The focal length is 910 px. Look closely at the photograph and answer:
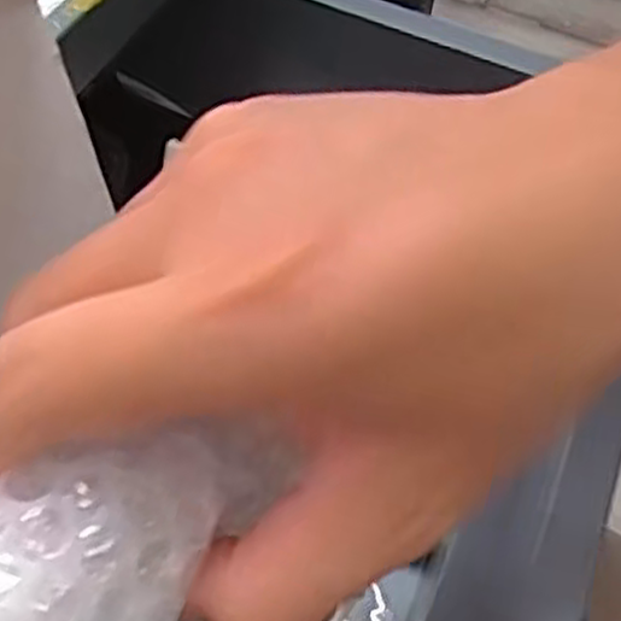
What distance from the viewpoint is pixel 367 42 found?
44.7 centimetres

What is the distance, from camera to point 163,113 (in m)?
0.52

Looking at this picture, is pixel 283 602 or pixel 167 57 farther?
pixel 167 57

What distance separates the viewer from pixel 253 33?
477mm

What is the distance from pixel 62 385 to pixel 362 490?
0.06 m

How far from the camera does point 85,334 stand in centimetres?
15.5

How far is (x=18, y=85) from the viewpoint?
0.23m

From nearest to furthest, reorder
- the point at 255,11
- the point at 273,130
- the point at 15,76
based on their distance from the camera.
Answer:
1. the point at 273,130
2. the point at 15,76
3. the point at 255,11

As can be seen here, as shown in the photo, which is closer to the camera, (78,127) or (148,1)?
(78,127)

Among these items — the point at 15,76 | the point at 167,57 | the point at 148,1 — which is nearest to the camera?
the point at 15,76

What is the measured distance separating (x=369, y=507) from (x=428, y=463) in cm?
1.4

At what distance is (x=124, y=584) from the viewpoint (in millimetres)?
167

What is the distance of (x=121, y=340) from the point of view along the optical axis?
154 mm

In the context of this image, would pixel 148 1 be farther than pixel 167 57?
No

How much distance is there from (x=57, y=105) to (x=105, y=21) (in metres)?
0.13

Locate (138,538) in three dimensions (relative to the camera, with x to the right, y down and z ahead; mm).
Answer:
(-32, 42, 169)

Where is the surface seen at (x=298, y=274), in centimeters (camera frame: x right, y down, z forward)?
(-0.2, -0.6, 15.0)

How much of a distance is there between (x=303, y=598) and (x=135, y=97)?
39.7 cm

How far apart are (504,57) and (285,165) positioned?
29.3 centimetres

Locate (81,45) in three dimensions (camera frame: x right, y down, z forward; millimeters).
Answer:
(-90, -105, 347)

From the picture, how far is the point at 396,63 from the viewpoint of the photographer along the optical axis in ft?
1.47

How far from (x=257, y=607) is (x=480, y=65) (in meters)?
0.31

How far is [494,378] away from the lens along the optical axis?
0.533 ft
